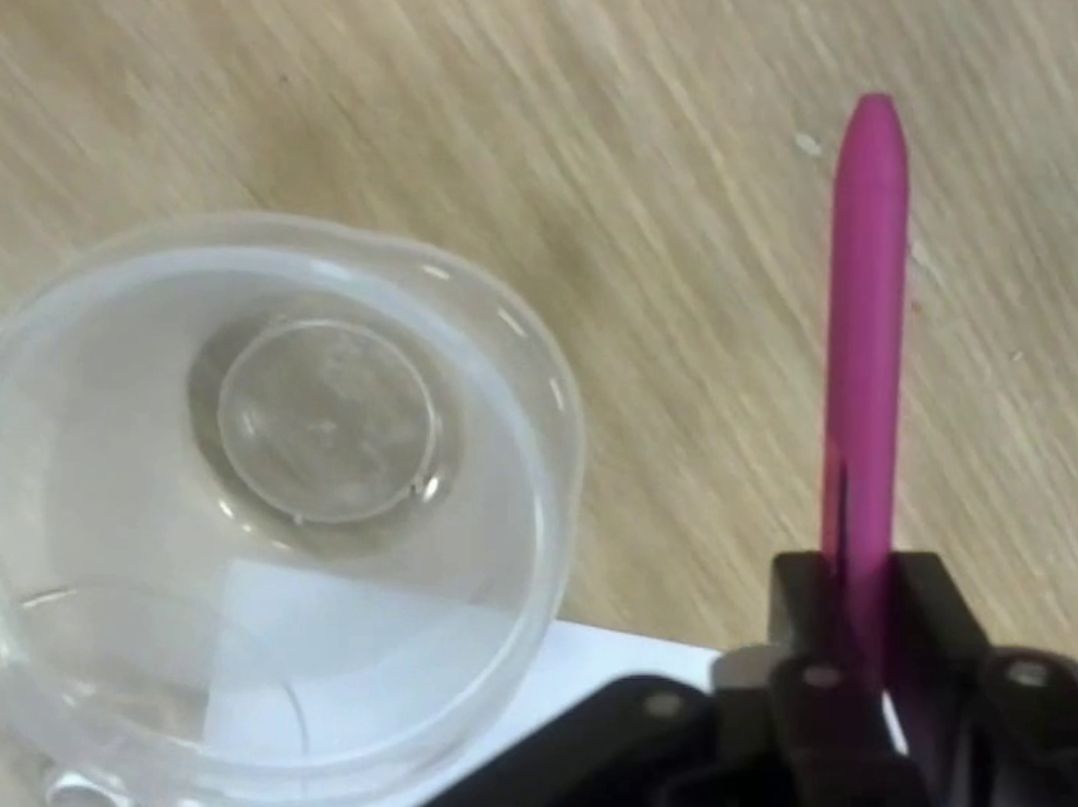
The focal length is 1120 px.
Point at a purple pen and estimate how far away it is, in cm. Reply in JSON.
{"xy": [869, 275], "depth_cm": 14.9}
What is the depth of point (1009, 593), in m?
0.27
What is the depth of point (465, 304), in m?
0.17
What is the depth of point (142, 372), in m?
0.21
